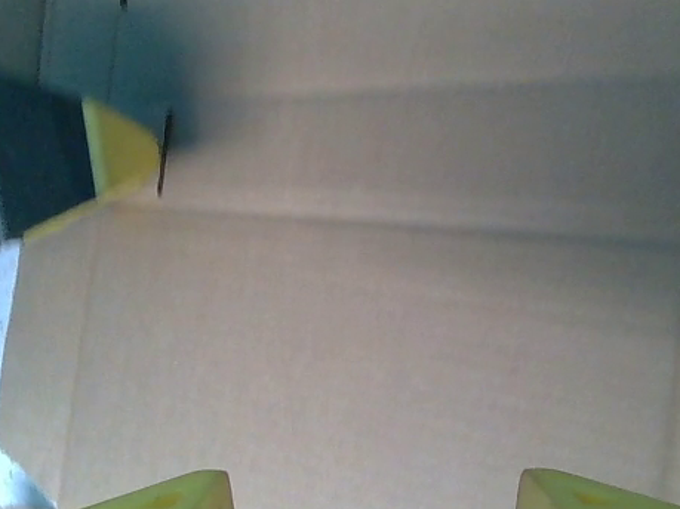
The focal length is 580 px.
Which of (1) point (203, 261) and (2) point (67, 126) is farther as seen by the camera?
(1) point (203, 261)

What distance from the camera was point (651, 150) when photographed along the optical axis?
17.4cm

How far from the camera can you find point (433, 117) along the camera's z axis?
0.21 m

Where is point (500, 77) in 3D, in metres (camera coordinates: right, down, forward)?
(0.056, -0.061, 0.202)

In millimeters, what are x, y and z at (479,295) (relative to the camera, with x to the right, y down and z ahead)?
(47, 14, 195)

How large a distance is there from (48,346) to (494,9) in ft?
0.89

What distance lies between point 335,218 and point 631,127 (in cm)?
10.9

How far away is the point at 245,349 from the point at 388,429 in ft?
0.24

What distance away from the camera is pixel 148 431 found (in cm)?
26.7

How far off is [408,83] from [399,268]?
0.230ft

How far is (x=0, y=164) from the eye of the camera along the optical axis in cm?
19.7

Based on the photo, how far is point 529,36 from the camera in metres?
0.20

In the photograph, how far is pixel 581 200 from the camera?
18.2cm

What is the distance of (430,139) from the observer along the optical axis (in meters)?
0.21

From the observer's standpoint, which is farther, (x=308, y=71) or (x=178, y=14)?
(x=178, y=14)

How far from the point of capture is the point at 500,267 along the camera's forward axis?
0.19 meters

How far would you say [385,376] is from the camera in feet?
0.69

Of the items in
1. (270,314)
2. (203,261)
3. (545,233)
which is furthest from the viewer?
(203,261)

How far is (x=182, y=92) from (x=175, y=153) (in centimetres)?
2.9

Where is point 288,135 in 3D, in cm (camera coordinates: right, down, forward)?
(-2.1, -5.0, 24.7)

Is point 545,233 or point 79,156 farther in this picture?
point 79,156

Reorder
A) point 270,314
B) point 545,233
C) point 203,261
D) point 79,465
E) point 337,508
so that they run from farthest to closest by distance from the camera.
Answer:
point 79,465
point 203,261
point 270,314
point 337,508
point 545,233
